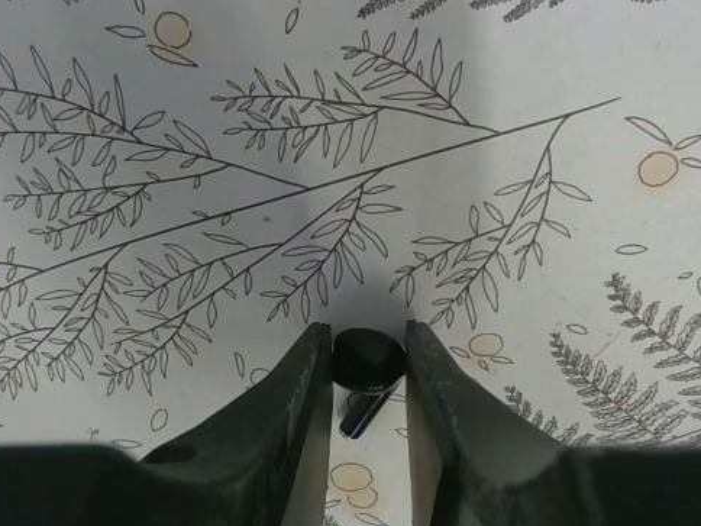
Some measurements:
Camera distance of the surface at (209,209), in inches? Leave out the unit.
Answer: 5.6
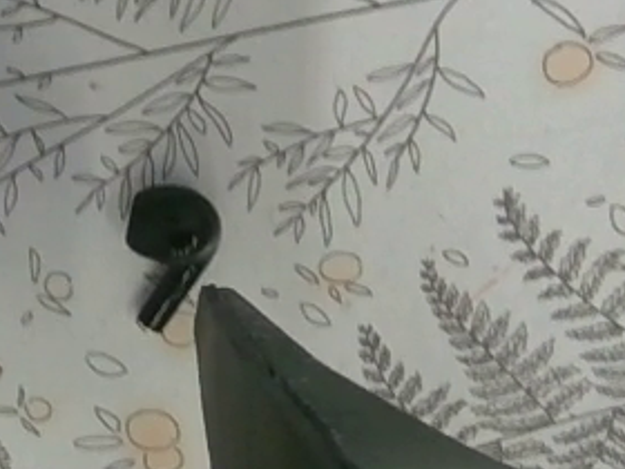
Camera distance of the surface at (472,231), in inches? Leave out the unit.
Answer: 7.9
